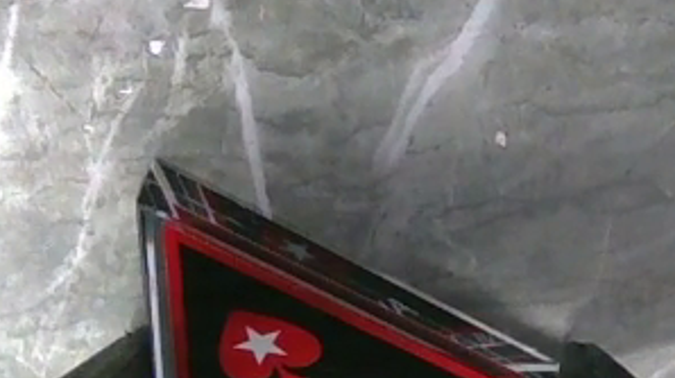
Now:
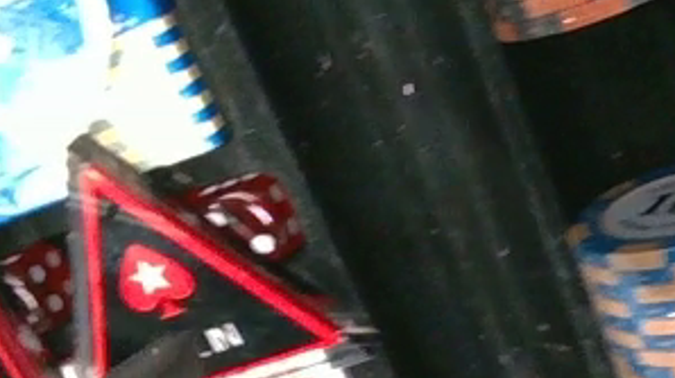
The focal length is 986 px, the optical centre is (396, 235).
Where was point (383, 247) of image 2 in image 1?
out of view
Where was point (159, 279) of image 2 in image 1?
moved
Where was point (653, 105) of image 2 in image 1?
out of view
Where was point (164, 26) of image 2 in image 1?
out of view
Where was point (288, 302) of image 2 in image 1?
moved
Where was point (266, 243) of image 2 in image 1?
moved
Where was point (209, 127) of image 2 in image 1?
out of view
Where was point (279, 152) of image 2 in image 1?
out of view
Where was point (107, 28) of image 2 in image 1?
out of view
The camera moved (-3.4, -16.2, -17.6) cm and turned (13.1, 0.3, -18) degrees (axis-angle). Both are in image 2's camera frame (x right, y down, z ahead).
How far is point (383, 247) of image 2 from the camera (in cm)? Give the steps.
In image 1: out of view, so can't triangulate
Depth: about 20.8 cm
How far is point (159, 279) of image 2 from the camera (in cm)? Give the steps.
In image 1: it moved, so can't triangulate
Depth: about 19.5 cm
